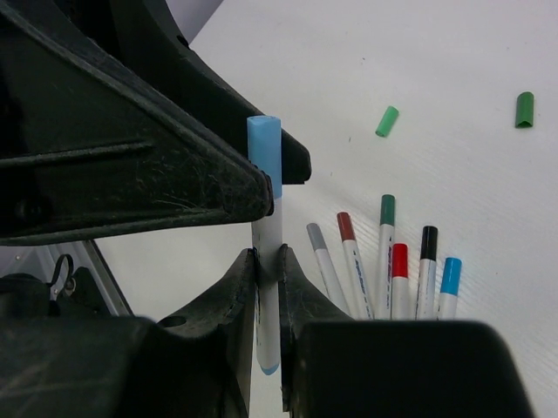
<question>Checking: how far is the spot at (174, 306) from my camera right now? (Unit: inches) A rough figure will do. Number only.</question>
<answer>16</answer>
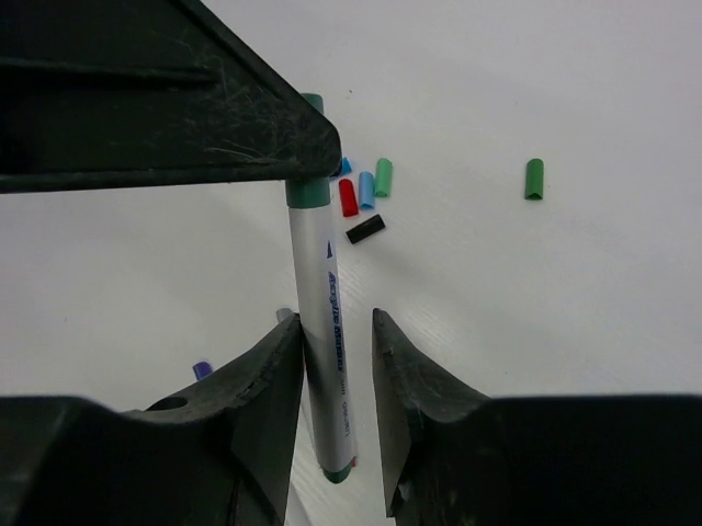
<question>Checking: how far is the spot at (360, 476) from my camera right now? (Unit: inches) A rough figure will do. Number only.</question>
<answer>11</answer>
